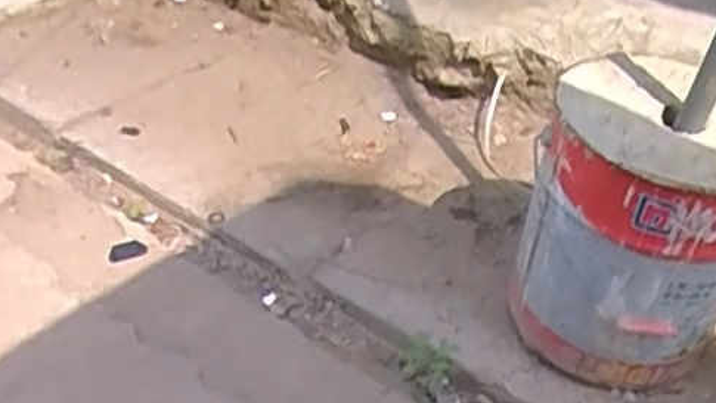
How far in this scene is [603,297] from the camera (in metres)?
1.02

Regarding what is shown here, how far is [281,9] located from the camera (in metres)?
1.89

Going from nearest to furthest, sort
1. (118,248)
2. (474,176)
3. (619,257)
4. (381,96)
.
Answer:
(619,257) → (118,248) → (474,176) → (381,96)

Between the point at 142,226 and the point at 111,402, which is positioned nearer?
the point at 111,402

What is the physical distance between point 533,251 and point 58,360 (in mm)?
630

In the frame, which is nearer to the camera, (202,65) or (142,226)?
(142,226)

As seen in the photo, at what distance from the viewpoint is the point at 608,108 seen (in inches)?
38.73

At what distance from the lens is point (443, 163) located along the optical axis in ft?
5.05

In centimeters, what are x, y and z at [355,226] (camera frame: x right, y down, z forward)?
(-0.5, 4.0, 139.0)

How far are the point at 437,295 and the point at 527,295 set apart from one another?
0.15m

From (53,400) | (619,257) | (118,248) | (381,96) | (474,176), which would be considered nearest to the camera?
(619,257)

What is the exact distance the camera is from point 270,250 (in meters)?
1.34

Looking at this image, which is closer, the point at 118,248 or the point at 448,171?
the point at 118,248

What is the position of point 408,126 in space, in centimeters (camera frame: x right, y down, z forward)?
(9.6, -14.3, 164.1)

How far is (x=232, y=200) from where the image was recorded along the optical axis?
1.43 metres

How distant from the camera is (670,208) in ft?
3.00

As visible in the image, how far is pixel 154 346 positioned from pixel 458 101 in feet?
2.57

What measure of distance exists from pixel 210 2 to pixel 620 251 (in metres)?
1.34

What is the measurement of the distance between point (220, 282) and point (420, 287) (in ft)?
0.98

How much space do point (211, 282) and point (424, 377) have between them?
0.36m

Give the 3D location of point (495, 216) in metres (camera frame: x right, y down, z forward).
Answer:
(0.228, 0.025, 1.425)

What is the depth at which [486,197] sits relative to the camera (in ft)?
4.81

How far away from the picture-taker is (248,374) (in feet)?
3.80
